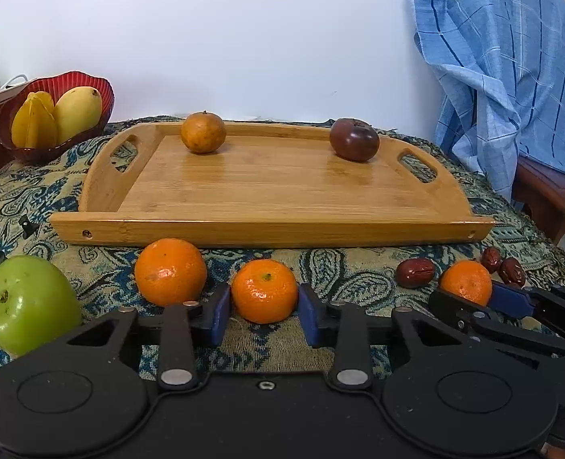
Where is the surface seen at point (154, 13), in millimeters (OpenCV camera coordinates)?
(-260, -448, 460)

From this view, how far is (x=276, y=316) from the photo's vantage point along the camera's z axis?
147 millimetres

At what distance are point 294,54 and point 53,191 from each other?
544 millimetres

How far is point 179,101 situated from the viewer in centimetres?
58.1

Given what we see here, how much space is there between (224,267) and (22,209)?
0.235 m

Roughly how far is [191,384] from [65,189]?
27.7 centimetres

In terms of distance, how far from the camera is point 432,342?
0.083 metres

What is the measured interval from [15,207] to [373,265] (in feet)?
1.144

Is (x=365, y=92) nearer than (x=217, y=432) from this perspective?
No

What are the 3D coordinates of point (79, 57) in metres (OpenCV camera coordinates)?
(-0.443, -0.378, 0.466)

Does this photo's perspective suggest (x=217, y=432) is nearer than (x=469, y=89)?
Yes

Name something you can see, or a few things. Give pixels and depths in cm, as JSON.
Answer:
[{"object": "dark purple fruit", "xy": [354, 140], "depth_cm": 34.2}, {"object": "patterned cloth", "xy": [348, 269], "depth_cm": 20.5}, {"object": "green apple", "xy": [28, 300], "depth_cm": 9.5}, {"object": "big tangerine", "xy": [170, 272], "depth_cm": 15.0}, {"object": "wooden tray", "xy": [276, 189], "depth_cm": 27.5}]

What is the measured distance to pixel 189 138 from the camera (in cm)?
30.8

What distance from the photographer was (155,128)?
1.190 feet

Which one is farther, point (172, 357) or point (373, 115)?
point (373, 115)

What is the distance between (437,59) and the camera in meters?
0.523

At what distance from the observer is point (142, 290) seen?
0.149 metres

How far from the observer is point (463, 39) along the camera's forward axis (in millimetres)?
511
